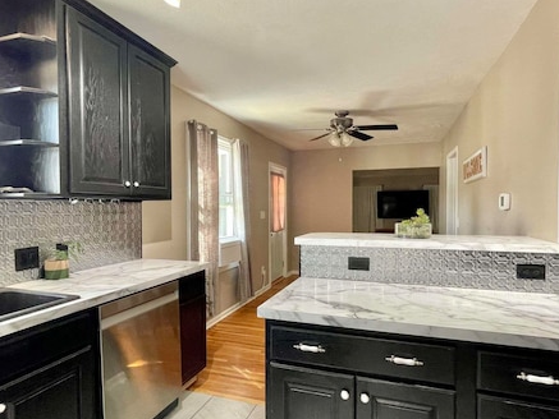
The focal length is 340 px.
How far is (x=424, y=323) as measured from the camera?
123 cm

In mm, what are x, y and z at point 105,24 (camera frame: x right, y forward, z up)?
(-1034, 2085, 1099)

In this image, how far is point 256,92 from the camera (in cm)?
344

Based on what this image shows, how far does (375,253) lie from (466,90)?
2.41m

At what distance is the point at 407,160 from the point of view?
20.3ft

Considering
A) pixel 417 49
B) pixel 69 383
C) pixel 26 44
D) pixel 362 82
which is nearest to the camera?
pixel 69 383

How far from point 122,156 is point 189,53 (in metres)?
0.96

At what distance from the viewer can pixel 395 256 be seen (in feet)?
5.95

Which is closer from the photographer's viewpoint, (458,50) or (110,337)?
(110,337)

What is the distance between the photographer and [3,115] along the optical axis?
1.89m

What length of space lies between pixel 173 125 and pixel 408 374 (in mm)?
2844

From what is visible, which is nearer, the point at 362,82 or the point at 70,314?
the point at 70,314

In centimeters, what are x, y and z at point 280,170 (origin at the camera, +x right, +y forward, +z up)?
(3, 634, 71)

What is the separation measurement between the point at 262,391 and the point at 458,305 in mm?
1690

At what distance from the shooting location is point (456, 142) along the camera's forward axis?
4437mm

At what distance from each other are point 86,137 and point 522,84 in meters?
2.62

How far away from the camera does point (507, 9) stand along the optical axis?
77.3 inches

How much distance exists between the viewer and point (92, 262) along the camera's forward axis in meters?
2.38

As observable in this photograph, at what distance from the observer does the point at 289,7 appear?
6.43 ft

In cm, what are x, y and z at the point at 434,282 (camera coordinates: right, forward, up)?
(80, 174, -38)

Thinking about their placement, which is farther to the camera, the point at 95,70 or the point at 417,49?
the point at 417,49

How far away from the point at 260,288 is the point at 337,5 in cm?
412

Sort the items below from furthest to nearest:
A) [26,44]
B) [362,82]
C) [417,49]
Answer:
1. [362,82]
2. [417,49]
3. [26,44]
